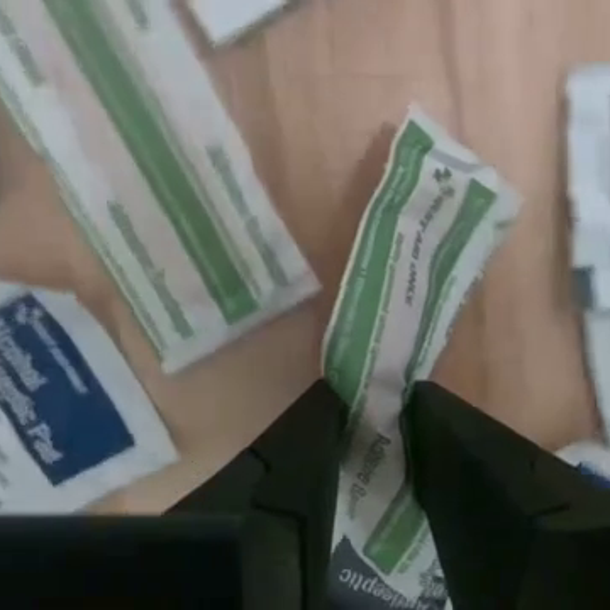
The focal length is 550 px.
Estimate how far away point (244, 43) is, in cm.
10.0
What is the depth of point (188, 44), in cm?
9.9
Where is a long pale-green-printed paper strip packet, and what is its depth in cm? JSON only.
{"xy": [92, 66], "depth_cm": 9.8}
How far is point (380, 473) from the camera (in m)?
0.11
